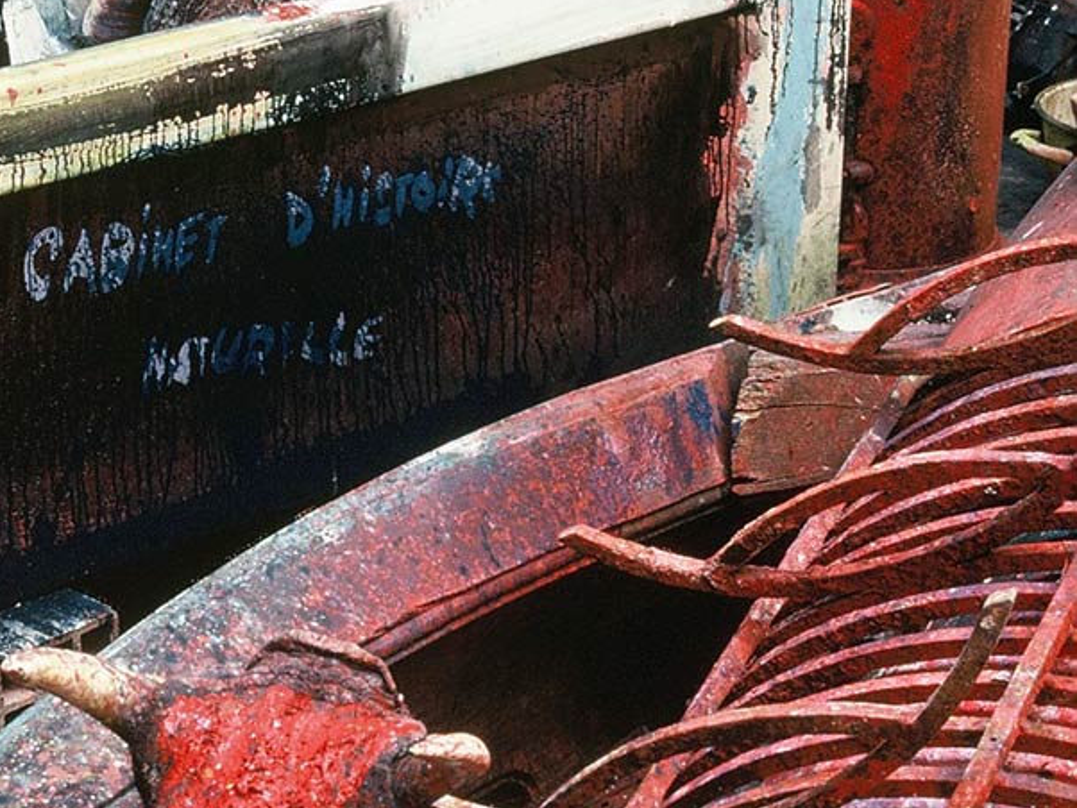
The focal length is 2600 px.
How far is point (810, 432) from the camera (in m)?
3.104
